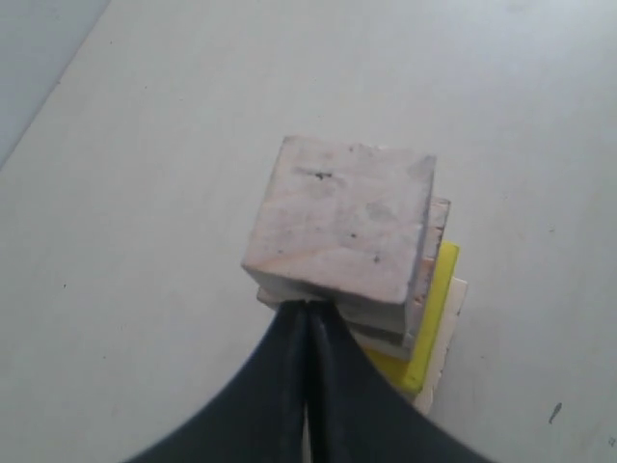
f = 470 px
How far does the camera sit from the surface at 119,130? 430 mm
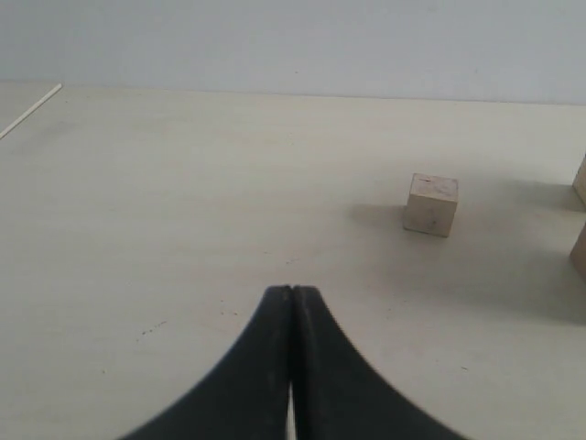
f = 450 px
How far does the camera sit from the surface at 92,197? 451 mm
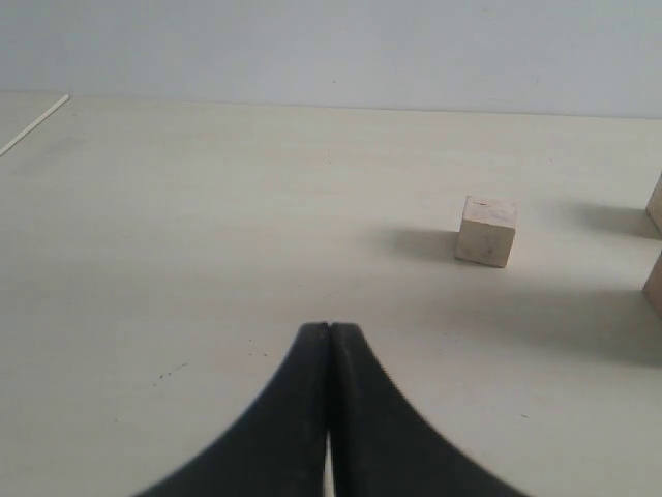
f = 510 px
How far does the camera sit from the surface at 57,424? 293 mm
